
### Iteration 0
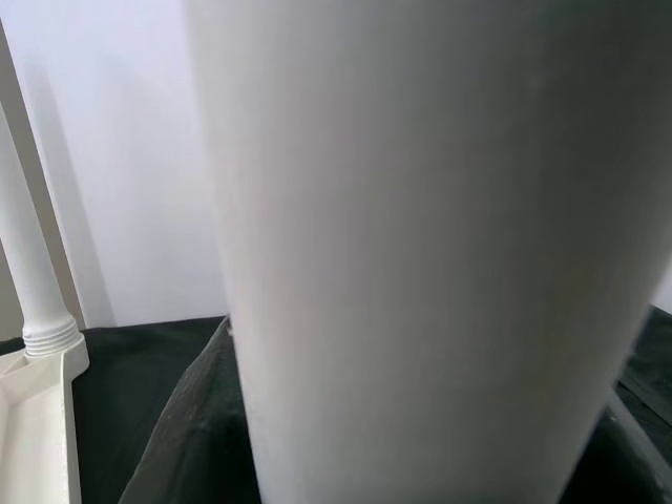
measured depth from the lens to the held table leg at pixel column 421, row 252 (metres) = 0.052
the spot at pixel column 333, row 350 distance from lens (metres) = 0.059

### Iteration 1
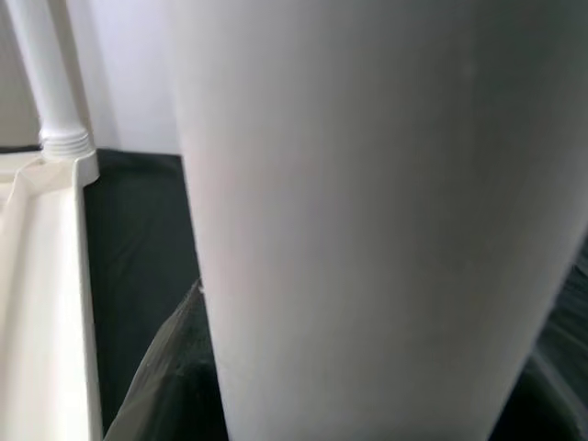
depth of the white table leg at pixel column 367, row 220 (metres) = 0.051
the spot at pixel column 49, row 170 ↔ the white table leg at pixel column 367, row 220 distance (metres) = 0.431
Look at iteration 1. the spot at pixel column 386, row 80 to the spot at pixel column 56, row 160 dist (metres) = 0.434
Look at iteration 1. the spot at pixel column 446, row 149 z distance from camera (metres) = 0.047
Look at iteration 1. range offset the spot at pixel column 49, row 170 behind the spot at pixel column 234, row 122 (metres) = 0.334
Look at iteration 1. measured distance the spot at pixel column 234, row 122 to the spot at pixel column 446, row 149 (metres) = 0.028
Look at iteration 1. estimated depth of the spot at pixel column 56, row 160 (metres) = 0.389
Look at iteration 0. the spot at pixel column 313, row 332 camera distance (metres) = 0.059
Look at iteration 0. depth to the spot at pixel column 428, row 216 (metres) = 0.050
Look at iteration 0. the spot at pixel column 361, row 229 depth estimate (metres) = 0.052
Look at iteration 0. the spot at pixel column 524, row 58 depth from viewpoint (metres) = 0.044
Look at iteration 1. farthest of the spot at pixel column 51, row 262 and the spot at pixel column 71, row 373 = spot at pixel column 51, row 262
